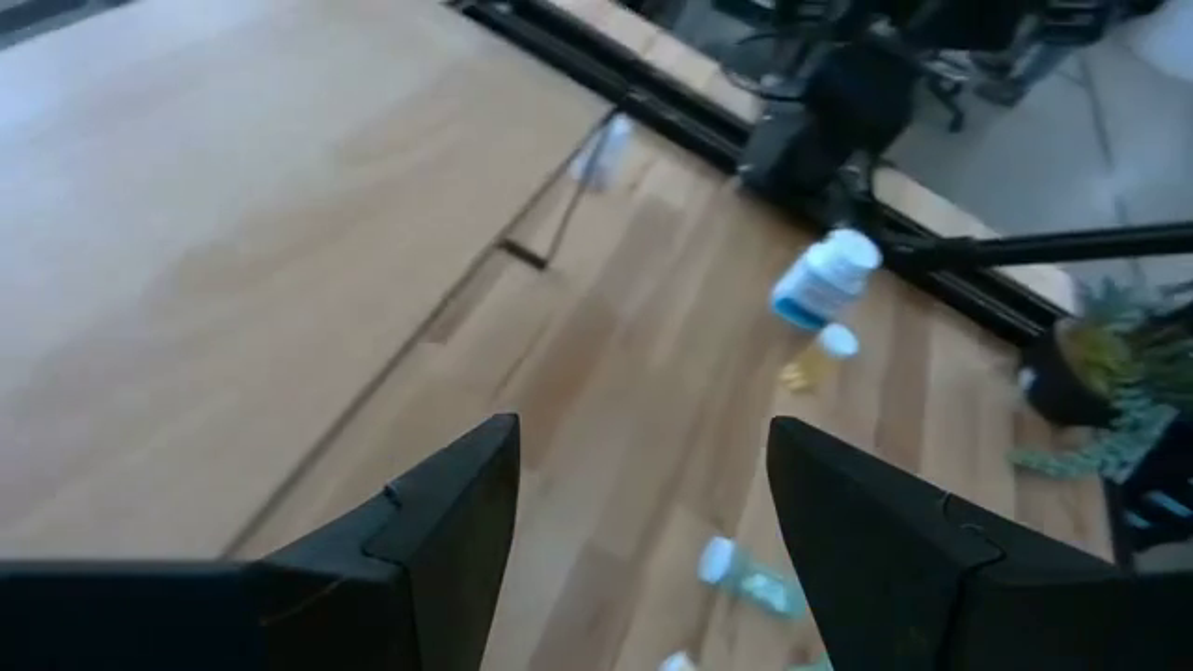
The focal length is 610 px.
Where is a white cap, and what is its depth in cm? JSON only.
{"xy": [718, 550], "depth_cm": 36.6}
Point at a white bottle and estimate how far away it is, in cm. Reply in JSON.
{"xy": [822, 282], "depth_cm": 47.6}
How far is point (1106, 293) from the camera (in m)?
0.536
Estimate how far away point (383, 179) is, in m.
0.260
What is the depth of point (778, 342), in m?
0.498
